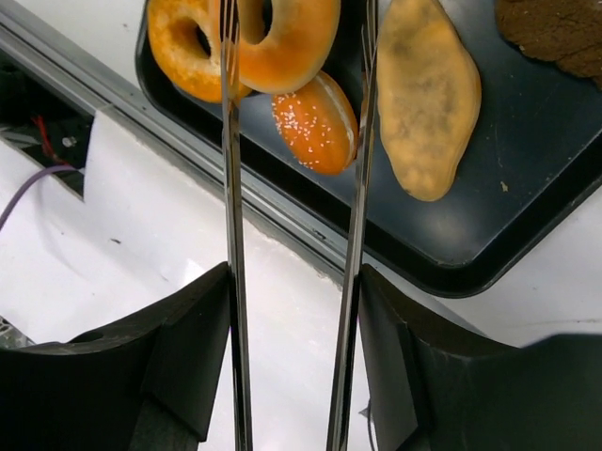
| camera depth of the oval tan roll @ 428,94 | 22 cm |
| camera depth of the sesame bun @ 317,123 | 25 cm |
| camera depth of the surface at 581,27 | 18 cm |
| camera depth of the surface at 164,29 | 28 cm |
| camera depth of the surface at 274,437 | 49 cm |
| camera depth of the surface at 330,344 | 38 cm |
